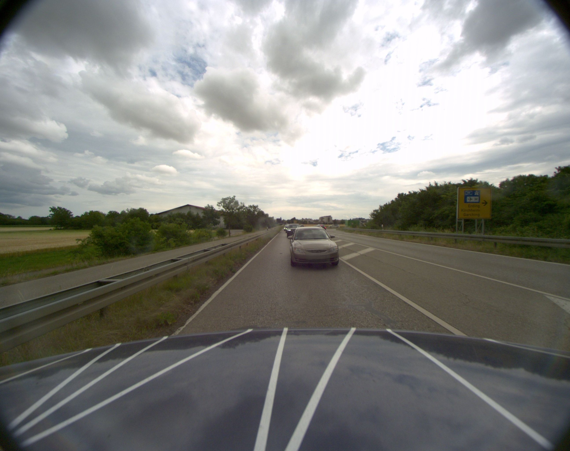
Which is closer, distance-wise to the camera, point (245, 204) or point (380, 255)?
point (380, 255)

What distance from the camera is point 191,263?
204 inches

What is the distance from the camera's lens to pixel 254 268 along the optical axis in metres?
7.77

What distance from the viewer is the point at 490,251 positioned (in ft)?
31.2

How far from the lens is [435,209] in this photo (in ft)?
82.2

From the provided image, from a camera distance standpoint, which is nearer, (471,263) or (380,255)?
(471,263)

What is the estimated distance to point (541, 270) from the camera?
249 inches

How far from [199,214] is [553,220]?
74668 mm

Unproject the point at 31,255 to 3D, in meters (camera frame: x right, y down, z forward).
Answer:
(-21.22, 2.34, 16.68)

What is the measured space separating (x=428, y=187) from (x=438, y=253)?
21061 millimetres

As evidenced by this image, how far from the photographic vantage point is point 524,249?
28.0ft

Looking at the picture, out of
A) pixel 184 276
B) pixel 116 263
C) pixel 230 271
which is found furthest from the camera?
pixel 116 263

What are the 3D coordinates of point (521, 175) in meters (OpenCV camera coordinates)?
(31.11, -6.88, 26.48)

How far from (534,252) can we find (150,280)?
1310cm

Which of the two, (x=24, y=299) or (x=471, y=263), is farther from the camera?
(x=471, y=263)

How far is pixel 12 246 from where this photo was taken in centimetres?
2155

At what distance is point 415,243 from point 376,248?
4114mm

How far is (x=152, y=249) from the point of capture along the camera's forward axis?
13.7 meters

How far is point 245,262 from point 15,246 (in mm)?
30174

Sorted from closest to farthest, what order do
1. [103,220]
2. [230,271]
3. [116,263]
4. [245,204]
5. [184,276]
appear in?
1. [184,276]
2. [230,271]
3. [116,263]
4. [245,204]
5. [103,220]

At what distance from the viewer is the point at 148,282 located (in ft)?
11.7

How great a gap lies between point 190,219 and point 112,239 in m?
60.7

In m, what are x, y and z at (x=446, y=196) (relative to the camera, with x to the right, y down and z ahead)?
(17.80, -3.40, 22.28)
